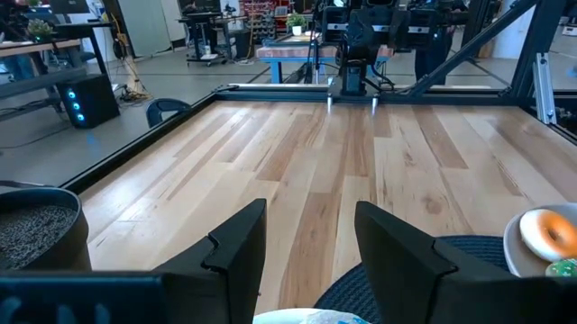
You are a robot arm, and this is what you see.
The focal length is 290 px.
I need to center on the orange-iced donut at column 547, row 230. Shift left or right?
For the orange-iced donut at column 547, row 230, it's right.
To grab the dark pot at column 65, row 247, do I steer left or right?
From what I can see, left.
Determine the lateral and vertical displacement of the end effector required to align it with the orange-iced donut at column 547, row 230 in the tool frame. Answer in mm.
Move the gripper 222 millimetres to the right and 90 millimetres down.
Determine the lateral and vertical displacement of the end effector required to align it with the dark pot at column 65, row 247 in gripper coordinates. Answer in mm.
Aligning the claw with the dark pot at column 65, row 247 in the tool frame takes 159 millimetres to the left and 61 millimetres down.
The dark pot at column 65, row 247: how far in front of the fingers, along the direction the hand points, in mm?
I'd say 63 millimetres.
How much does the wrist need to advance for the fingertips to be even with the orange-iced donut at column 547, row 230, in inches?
5.1 inches or so.
